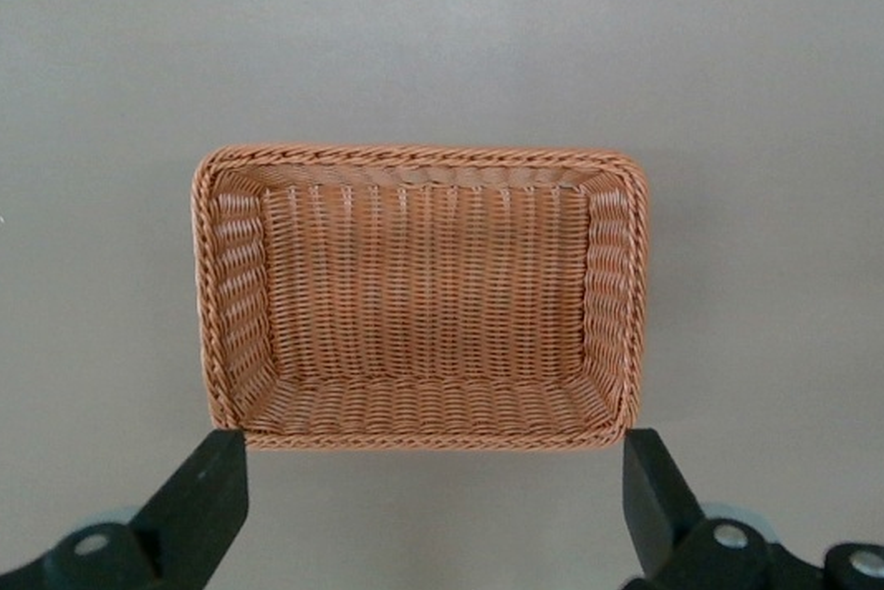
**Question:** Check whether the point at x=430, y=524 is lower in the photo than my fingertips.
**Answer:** Yes.

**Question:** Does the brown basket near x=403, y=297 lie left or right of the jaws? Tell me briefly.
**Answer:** Left.

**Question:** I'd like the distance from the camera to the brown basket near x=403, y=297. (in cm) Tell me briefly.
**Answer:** Somewhere near 55.4 centimeters.

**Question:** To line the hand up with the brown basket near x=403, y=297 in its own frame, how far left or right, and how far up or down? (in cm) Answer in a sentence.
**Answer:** Go 5.4 centimeters left and 5.5 centimeters down.

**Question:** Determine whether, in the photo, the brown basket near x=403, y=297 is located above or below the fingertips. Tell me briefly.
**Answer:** In the photo, the brown basket near x=403, y=297 is above the fingertips.

